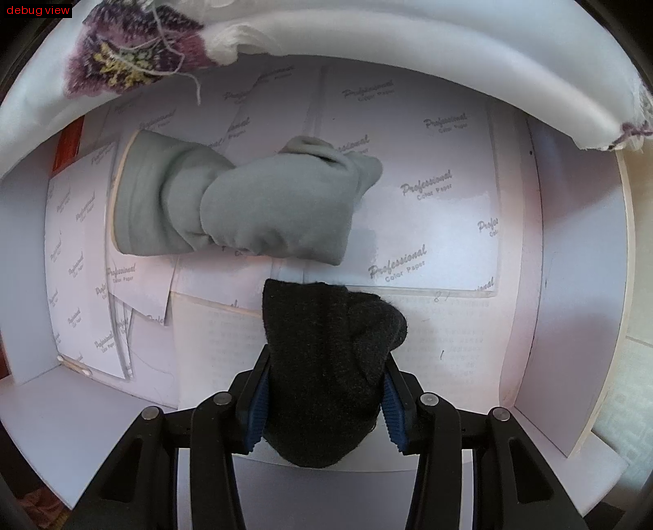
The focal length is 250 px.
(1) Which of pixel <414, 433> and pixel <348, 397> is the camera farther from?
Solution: Pixel <348, 397>.
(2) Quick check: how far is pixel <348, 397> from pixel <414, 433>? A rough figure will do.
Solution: Approximately 0.03 m.
